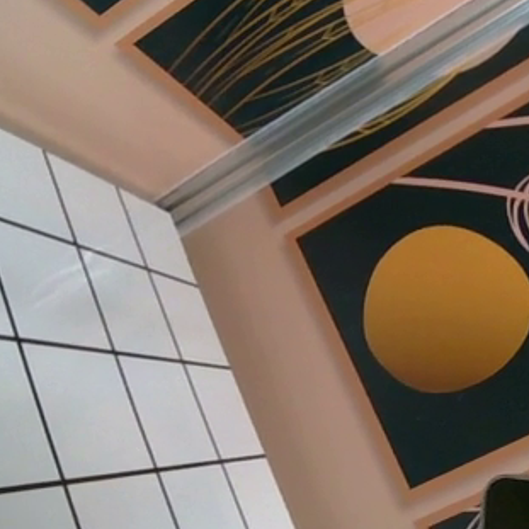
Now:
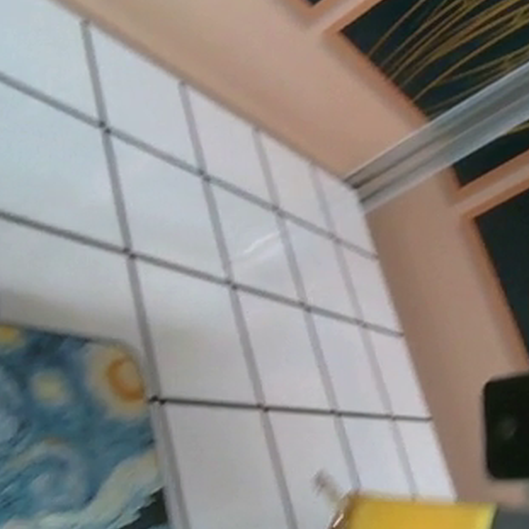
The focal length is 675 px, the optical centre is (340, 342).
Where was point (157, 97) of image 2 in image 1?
out of view
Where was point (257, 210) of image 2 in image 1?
[50, 246]
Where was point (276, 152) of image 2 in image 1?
[73, 176]
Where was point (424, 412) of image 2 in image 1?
[258, 449]
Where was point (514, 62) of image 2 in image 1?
[326, 78]
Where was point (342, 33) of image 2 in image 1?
[138, 45]
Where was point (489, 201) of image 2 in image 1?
[311, 221]
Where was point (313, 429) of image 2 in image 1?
[130, 494]
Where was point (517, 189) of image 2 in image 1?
[339, 208]
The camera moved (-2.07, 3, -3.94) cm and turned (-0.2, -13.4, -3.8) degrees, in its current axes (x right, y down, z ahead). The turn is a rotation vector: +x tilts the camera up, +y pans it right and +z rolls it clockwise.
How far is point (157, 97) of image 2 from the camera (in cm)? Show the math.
Match in image 1: out of view, so can't triangulate
Depth ≈ 53.1 cm
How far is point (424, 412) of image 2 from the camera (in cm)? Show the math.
Match in image 1: (258, 449)
Lens distortion: small
Corrected for the turn = (258, 449) rotated by (0.2, 13.4, 3.8) degrees = (410, 446)
Shift in y = 446 - 412 = 34 px
Pixels from centre = 446 - 342 = 104 px
Depth = (focal length × move down - pixels from centre × move ahead) / shift = (675 × 3 - 104 × (-3.94)) / 34 = (2025 - (-409.76)) / 34 = 2434.76 / 34 = 71.6 cm
